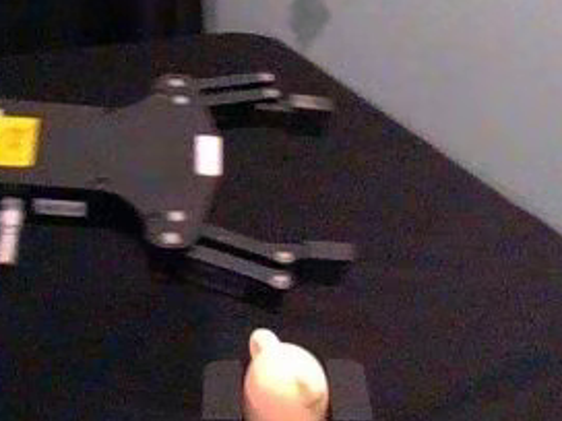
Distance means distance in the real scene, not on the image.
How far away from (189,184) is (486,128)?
13.57 inches

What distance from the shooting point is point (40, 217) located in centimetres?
30.7

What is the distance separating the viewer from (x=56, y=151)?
0.996 feet

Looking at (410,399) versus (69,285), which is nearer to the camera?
(410,399)

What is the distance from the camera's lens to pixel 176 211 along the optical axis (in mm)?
297

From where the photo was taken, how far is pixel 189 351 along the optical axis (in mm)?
420

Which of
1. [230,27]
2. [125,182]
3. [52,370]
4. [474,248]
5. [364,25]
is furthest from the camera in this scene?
[230,27]

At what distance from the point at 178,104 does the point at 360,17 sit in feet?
1.32

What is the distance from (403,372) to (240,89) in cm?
17.2

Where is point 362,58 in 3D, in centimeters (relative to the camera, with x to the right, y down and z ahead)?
(7.1, -13.4, 70.8)

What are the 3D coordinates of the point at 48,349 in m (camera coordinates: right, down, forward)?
(-0.116, 0.069, 0.410)

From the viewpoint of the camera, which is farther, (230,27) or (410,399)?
(230,27)

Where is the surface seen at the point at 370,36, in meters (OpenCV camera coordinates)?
(0.077, -0.150, 0.691)

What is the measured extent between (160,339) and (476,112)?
0.30m

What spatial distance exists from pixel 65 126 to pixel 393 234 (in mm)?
273

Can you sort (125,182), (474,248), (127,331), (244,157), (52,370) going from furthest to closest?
(244,157), (474,248), (127,331), (52,370), (125,182)

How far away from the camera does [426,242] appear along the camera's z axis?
1.724ft

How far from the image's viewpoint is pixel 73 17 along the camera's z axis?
91.8cm

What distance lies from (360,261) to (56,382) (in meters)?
0.20

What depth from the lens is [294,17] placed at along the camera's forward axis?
798 mm

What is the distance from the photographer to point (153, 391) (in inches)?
15.55

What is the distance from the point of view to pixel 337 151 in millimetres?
624

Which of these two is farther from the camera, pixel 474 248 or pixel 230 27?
pixel 230 27
